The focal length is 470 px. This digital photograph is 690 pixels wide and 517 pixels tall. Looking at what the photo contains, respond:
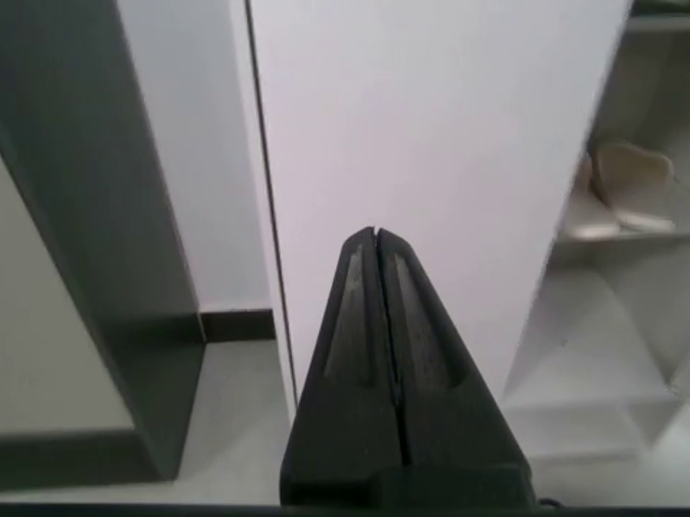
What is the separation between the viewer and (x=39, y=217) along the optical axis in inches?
14.88

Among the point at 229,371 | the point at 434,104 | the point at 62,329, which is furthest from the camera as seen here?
the point at 229,371

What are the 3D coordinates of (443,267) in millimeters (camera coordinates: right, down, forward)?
(88, 9, 440)

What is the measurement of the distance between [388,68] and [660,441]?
651 millimetres

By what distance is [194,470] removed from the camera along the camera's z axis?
0.68 metres

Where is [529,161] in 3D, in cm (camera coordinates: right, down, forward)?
(14.3, -7.5, 37.8)

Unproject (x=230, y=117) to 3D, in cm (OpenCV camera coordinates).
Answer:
(-14.6, -17.9, 61.0)

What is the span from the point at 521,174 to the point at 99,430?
53.7 cm

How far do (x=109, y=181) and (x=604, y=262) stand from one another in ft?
2.28

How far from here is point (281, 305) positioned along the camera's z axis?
44.8 centimetres

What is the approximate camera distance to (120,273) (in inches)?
20.13

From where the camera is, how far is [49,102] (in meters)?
0.39

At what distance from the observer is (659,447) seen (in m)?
0.70

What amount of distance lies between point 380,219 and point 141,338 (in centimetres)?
34.1

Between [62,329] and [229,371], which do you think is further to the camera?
[229,371]

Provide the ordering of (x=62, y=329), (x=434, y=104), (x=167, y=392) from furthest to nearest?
(x=167, y=392), (x=62, y=329), (x=434, y=104)

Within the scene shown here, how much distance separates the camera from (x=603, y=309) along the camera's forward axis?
2.296 ft

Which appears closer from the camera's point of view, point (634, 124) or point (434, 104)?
point (434, 104)

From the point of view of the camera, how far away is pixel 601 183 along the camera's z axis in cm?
55.6

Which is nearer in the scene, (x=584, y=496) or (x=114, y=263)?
(x=114, y=263)

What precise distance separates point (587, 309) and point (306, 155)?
53.1 centimetres

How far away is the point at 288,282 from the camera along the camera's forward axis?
1.424 feet

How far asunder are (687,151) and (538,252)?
290 millimetres
